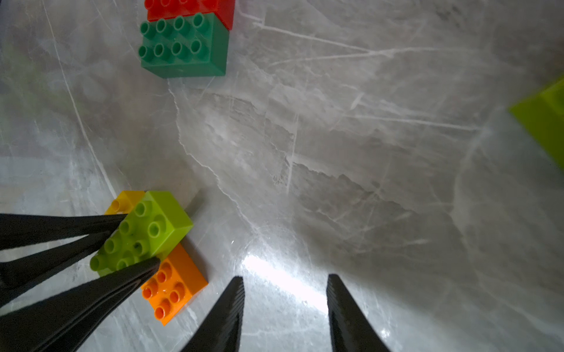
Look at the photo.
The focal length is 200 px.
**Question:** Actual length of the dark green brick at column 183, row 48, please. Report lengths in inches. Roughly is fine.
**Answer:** 3

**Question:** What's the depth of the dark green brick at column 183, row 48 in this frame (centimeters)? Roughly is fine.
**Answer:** 14

